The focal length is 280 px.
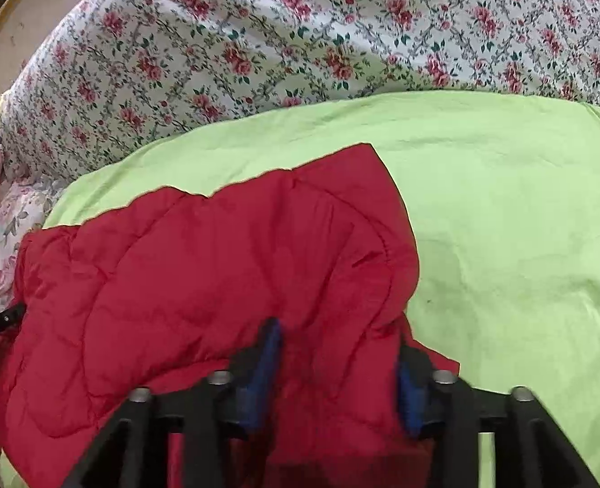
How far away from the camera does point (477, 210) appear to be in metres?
0.217

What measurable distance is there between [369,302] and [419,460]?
0.226ft

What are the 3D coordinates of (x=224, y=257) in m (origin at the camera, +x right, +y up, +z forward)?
(-0.039, -0.007, 0.139)

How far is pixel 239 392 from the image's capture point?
7.1 cm

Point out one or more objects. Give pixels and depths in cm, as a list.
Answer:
- rose-patterned bedcover (323, 32): 29.5 cm

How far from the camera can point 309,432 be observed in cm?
8.9

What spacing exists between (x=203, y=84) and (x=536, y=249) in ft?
1.545

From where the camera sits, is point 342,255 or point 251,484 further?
point 342,255

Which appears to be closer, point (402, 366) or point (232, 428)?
point (232, 428)

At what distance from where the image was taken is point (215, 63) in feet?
1.095

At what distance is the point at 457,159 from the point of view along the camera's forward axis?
0.258 meters

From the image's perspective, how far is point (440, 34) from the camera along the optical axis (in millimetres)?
288

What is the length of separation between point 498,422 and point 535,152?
0.337 metres

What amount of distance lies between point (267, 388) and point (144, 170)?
0.431m

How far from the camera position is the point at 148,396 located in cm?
6.6

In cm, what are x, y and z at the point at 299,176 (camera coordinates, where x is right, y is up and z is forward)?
(-0.1, 4.3, 17.4)

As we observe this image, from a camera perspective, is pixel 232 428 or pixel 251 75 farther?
pixel 251 75

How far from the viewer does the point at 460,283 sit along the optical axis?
18.7 centimetres
